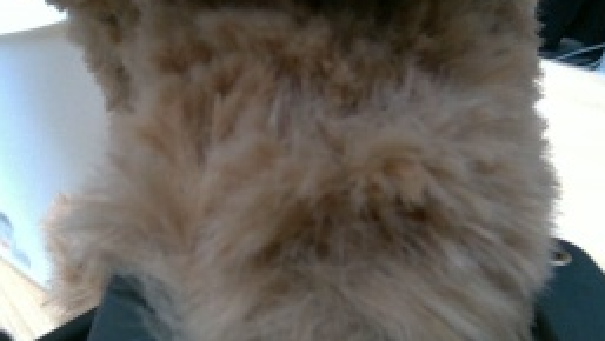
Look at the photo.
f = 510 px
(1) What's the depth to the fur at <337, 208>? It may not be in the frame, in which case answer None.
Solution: 6.2 cm
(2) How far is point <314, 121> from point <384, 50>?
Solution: 1.3 cm
